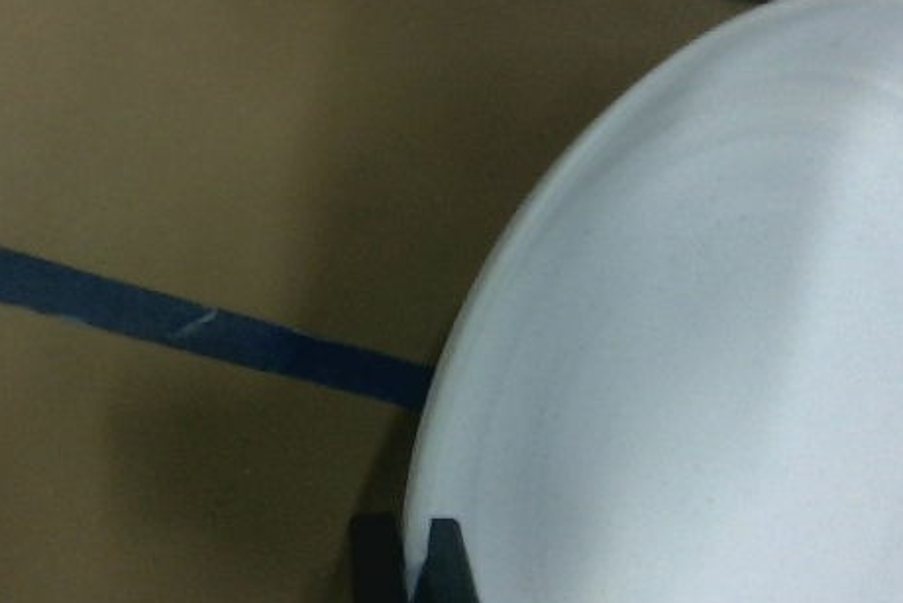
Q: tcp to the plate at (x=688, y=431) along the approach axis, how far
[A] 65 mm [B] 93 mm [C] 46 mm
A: C
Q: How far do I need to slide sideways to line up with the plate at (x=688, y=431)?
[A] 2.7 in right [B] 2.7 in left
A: A
